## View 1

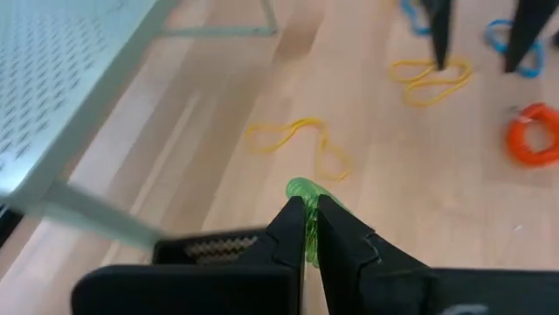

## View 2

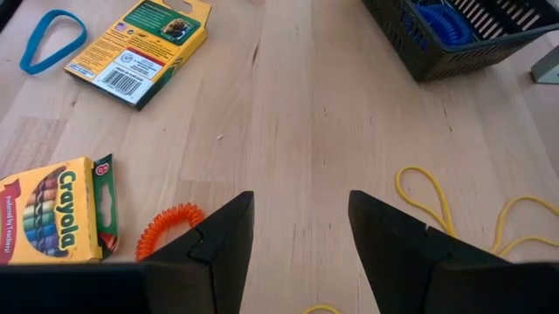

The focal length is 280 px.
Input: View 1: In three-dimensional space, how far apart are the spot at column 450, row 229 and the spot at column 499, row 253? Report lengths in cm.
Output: 3.4
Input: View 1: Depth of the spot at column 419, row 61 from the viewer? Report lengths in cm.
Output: 31.0
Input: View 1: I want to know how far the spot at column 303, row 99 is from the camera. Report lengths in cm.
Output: 32.4
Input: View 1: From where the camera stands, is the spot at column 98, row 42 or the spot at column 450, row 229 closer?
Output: spot at column 98, row 42
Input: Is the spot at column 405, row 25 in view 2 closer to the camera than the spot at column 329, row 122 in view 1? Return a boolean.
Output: true
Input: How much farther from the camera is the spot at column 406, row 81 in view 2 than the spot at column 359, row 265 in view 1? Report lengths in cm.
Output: 18.9
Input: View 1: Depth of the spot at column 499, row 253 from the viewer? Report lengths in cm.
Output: 20.6
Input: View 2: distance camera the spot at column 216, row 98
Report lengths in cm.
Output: 23.0
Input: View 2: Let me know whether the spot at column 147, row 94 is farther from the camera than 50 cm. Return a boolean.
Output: false
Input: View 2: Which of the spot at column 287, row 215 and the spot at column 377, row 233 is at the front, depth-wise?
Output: spot at column 377, row 233
